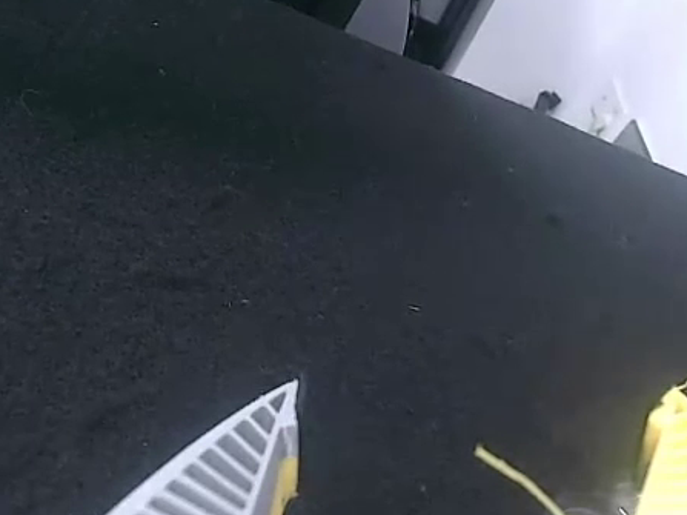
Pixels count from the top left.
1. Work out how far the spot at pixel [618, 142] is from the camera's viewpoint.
1460 mm
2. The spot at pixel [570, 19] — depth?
1660 mm
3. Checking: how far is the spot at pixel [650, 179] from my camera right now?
433 mm
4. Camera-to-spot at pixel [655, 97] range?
1372 mm
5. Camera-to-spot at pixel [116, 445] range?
193 mm
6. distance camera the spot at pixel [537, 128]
418 mm
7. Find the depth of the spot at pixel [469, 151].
370 mm
